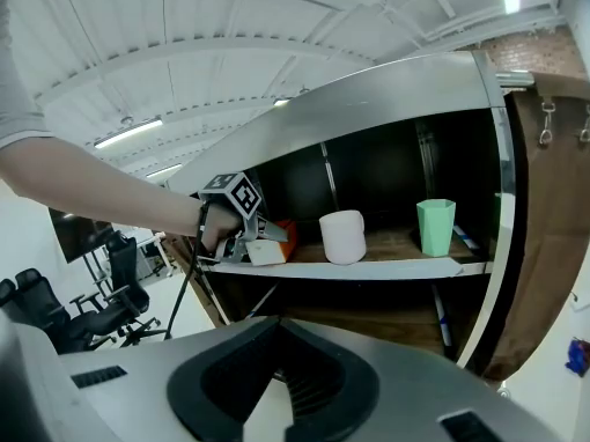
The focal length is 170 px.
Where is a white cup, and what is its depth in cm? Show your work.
Pixel: (341, 236)
Endpoints: (323, 240), (364, 235)
Size in the image = sqrt((364 - 323)^2 + (240 - 235)^2) = 41 px
Physical size: about 7.9 cm
Distance = focal length * physical size / size in the image = 170 * 7.9 / 41 = 32.8 cm
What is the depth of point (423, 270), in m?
0.25
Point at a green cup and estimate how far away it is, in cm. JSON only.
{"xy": [436, 226], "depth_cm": 24.1}
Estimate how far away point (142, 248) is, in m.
2.89
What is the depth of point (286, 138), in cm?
25.3
